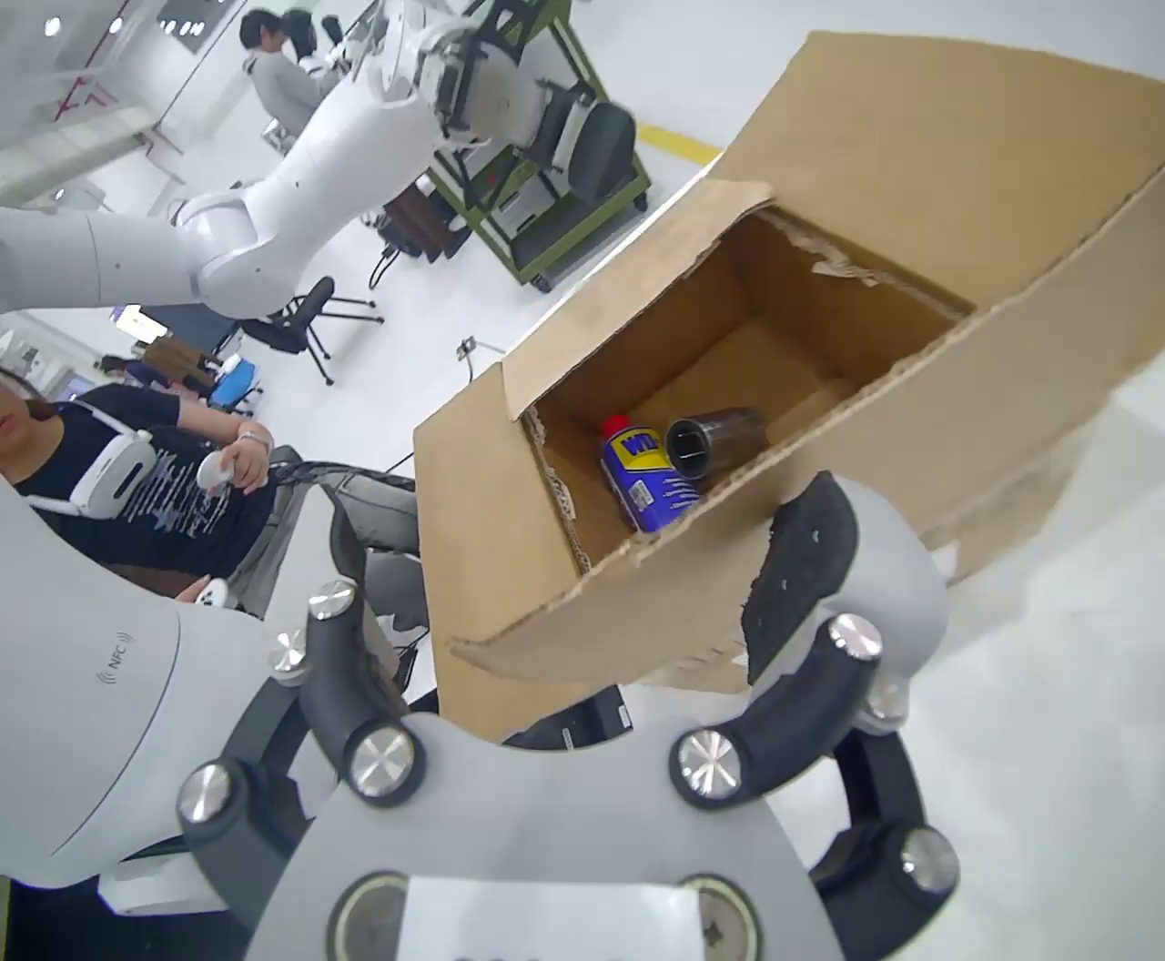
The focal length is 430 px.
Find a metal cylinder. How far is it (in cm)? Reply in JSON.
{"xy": [712, 440], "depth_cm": 33.8}
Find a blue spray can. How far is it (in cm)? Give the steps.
Location: (651, 486)
Edge pixels: (613, 490), (666, 453)
Size in the image = sqrt((666 - 613)^2 + (490 - 453)^2) = 65 px
Real size ≈ 5.7 cm
Distance = focal length * real size / size in the image = 430 * 5.7 / 65 = 37.7 cm
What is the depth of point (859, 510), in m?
0.08
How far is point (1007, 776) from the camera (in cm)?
21.6
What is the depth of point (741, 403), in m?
0.42
